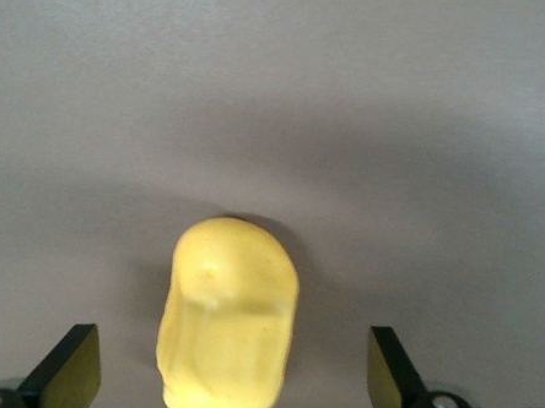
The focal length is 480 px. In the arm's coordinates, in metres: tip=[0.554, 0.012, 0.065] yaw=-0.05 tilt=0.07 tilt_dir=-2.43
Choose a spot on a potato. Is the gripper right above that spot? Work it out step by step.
Potato: pixel (228, 335)
Spot straight below the gripper: (236, 348)
Gap right in the picture ~ -0.002 m
Gap up in the picture ~ 0.006 m
Picture right, in the arm's axes = (cos(yaw), sin(yaw)) = (cos(-0.05), sin(-0.05)) = (0.999, -0.050)
Picture up, in the arm's axes = (-sin(yaw), cos(yaw)) = (0.050, 0.999)
Move = gap right * picture right + gap up * picture up = -0.002 * (0.999, -0.050) + 0.006 * (0.050, 0.999) = (-0.002, 0.006) m
New position = tip + move = (0.554, 0.012) + (-0.002, 0.006) = (0.552, 0.018) m
Distance to move = sqrt((-0.002)**2 + 0.006**2) = 0.006 m
Lined up (within 0.02 m)? 0.006 < 0.02, so yes
